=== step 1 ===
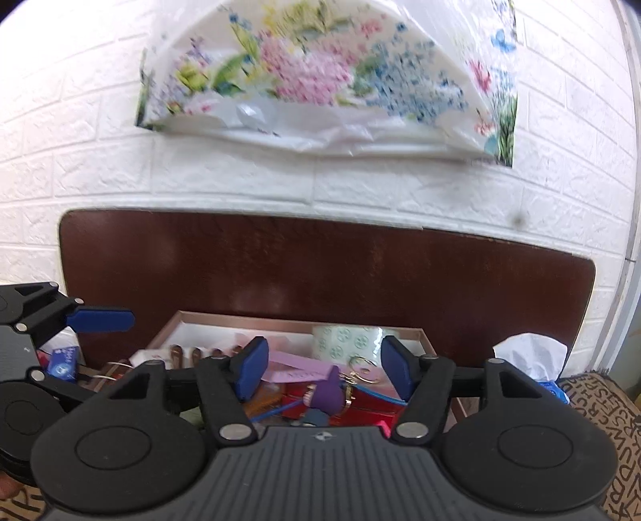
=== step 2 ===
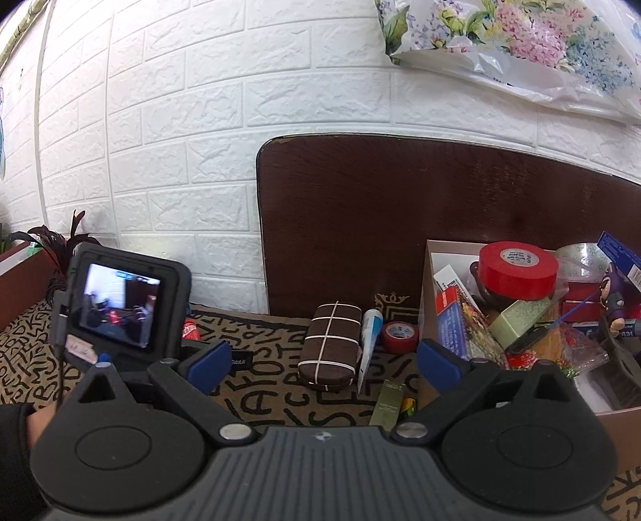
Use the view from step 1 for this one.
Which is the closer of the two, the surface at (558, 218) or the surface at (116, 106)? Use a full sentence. Looking at the surface at (558, 218) and the surface at (116, 106), the camera sits closer to the surface at (116, 106).
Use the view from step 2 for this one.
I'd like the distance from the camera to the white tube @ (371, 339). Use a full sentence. The camera sees the white tube @ (371, 339) at a depth of 31.7 cm.
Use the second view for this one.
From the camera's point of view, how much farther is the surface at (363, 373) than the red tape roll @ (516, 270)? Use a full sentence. The difference in camera distance, the surface at (363, 373) minus the red tape roll @ (516, 270), is 9.0 cm.
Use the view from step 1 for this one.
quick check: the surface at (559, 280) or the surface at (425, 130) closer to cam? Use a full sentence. The nearer to the camera, of the surface at (559, 280) and the surface at (425, 130), is the surface at (425, 130).
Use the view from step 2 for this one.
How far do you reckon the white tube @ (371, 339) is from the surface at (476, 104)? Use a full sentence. The segment joining the white tube @ (371, 339) and the surface at (476, 104) has a length of 31.1 cm.
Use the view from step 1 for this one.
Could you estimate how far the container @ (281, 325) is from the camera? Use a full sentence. The picture puts the container @ (281, 325) at a depth of 33.7 cm.
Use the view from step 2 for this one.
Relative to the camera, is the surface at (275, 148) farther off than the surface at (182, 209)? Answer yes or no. no
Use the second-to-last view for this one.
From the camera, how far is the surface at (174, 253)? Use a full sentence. The distance from the camera to the surface at (174, 253) is 31.5 cm.
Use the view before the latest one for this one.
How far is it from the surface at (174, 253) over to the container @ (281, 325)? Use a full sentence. Going straight from the surface at (174, 253) to the container @ (281, 325) covers 15.1 cm.
